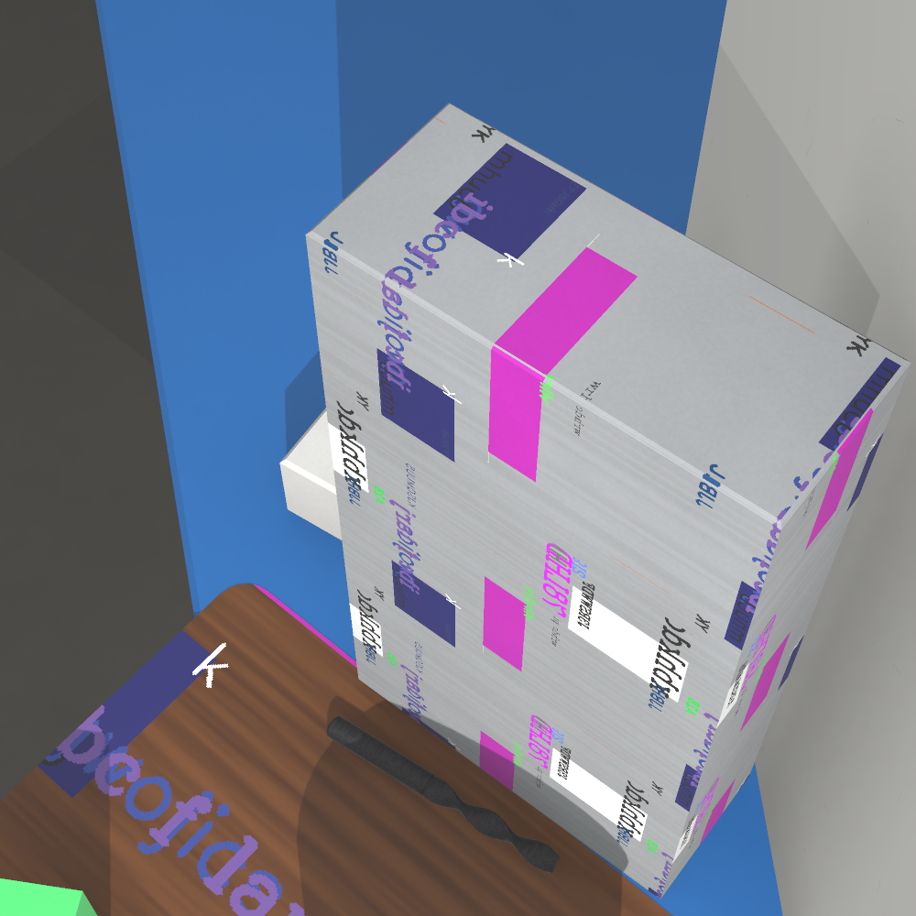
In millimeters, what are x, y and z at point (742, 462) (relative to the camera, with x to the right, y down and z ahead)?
(43, 1, 249)

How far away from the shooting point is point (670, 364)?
0.259m

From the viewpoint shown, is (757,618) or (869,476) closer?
(757,618)

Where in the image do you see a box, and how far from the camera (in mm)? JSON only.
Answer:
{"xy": [580, 481], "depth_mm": 273}

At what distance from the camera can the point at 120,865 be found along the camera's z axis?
1.296ft

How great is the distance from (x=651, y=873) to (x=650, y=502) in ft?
0.490

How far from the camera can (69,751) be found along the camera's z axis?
0.411 metres

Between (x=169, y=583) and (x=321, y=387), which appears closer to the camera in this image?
(x=321, y=387)

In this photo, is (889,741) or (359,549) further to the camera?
(359,549)

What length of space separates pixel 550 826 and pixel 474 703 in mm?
44

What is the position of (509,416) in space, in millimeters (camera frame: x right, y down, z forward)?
(9, -7, 273)

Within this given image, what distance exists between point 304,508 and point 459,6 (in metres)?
0.210

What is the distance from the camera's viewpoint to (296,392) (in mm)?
472

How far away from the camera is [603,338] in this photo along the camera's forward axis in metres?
0.262

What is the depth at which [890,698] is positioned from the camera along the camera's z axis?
291 millimetres

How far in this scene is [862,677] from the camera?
308 millimetres

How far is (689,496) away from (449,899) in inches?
6.82

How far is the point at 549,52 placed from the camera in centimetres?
54.8
